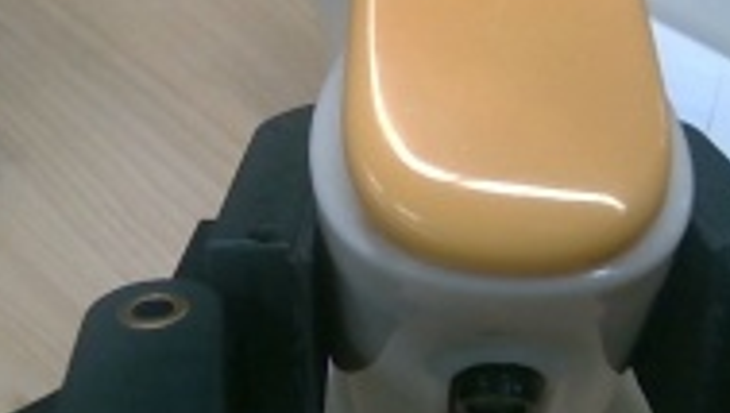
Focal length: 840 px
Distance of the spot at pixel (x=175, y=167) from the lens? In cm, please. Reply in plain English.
Approximately 36.9cm.
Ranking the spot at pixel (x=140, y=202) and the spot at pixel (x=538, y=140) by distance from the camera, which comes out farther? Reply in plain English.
The spot at pixel (x=140, y=202) is further away.
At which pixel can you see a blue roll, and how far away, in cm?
I don't see the blue roll anywhere in the frame.
